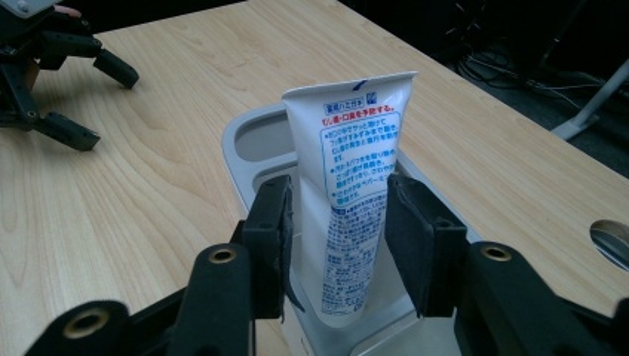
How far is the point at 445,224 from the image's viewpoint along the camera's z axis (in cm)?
7.2

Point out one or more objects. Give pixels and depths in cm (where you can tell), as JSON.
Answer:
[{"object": "holder", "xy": [252, 149], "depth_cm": 17.0}, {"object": "tube", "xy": [355, 200]}]

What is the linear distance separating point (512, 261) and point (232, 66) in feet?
1.245

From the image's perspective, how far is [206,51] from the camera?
0.401 metres

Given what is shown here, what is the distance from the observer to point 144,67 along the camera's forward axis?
372mm

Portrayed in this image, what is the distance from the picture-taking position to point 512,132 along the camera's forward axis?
34.4 cm

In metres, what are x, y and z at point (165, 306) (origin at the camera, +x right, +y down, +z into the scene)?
(-0.029, 0.025, 0.063)

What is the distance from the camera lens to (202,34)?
42.5 centimetres

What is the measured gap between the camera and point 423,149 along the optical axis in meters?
0.318

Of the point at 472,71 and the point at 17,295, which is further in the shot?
the point at 472,71

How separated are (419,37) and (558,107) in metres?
0.678

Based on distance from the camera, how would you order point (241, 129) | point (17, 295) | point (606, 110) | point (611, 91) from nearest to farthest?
point (241, 129) < point (17, 295) < point (611, 91) < point (606, 110)

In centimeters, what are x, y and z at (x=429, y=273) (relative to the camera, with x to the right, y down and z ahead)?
(2.6, 2.2, 7.3)

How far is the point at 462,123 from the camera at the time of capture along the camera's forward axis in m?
0.347

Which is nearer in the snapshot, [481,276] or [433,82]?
[481,276]

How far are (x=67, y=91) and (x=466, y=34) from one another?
5.584 ft

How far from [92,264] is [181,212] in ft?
0.221

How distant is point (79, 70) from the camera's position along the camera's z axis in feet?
1.182
